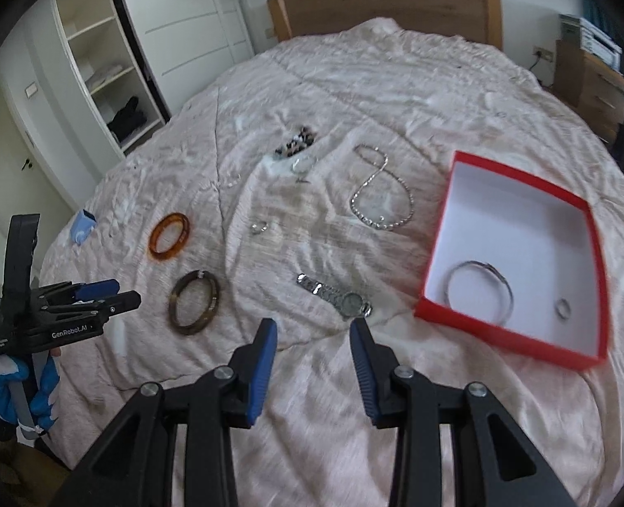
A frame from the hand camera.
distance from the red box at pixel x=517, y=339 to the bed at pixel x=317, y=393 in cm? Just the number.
15.7
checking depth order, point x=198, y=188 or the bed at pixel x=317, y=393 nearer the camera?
bed at pixel x=317, y=393
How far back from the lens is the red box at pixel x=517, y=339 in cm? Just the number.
13.5
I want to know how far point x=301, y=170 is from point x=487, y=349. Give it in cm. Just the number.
30.0
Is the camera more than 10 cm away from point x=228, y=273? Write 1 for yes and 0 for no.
1
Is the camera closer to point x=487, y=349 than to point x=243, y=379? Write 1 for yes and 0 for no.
0
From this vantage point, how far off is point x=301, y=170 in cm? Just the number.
33.1
